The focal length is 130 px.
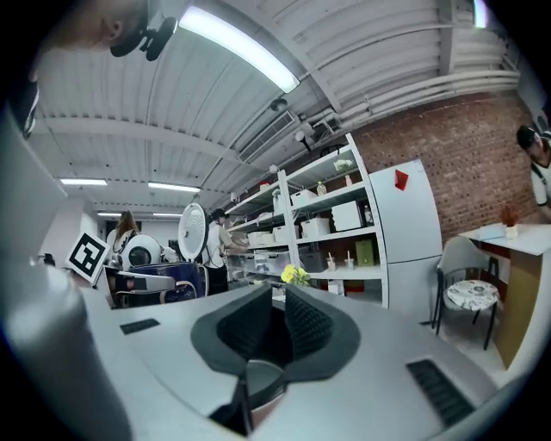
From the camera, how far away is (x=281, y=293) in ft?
4.96

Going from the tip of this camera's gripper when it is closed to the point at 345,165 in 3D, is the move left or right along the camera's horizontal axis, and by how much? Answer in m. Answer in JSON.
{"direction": "right", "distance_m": 0.665}

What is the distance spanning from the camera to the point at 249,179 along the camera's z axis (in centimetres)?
346.6

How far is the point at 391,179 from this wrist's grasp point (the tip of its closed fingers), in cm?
134.3

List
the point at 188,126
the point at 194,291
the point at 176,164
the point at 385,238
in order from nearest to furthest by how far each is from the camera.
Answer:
the point at 194,291 < the point at 385,238 < the point at 188,126 < the point at 176,164

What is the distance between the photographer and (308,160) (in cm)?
213.6

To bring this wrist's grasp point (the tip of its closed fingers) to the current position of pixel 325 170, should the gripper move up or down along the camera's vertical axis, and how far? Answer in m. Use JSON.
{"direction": "up", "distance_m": 0.704}

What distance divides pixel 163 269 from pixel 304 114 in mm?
2363

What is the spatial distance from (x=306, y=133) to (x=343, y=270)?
1.89m

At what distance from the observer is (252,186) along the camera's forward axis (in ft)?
10.59

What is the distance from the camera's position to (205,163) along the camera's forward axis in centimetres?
245.1

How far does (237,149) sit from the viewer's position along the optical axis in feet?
7.49

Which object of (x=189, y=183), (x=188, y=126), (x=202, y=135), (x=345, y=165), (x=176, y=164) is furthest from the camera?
(x=189, y=183)

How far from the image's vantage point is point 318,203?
1.49 metres

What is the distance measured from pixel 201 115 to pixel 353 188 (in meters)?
2.16

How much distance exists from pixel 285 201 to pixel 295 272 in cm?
130.0

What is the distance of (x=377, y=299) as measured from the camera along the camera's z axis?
3.676 ft

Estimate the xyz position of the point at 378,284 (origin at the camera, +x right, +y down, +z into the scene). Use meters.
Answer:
(1.272, 0.804, 1.327)

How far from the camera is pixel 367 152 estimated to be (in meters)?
1.51

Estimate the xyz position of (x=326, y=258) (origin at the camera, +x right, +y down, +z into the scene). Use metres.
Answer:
(0.532, 0.411, 1.367)

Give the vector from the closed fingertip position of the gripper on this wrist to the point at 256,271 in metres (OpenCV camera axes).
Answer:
(-0.331, 0.726, 1.833)

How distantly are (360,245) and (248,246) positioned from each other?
174.1cm

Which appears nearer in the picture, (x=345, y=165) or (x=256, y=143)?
(x=345, y=165)

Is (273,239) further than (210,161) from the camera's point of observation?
No

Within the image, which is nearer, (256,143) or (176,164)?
(256,143)

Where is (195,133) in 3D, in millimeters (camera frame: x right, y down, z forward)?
(-1334, -1430, 1648)

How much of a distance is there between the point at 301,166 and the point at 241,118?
1275 mm
